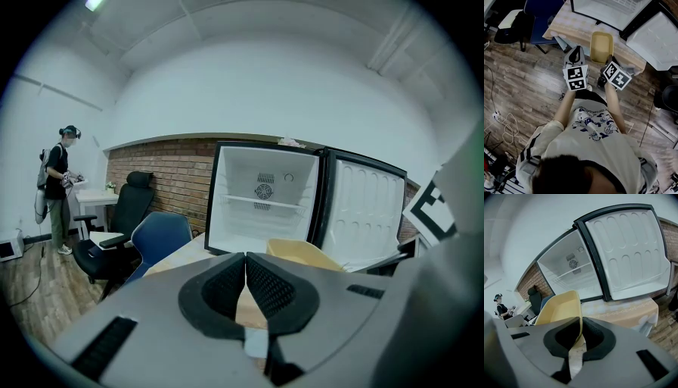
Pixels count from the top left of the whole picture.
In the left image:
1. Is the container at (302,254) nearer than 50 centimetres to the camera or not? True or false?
true
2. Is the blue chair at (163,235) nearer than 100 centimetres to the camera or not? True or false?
true
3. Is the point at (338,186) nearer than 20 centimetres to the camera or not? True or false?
false
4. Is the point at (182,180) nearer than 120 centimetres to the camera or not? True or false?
true
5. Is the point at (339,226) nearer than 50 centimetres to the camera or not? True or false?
true
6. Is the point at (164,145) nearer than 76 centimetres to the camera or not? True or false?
false
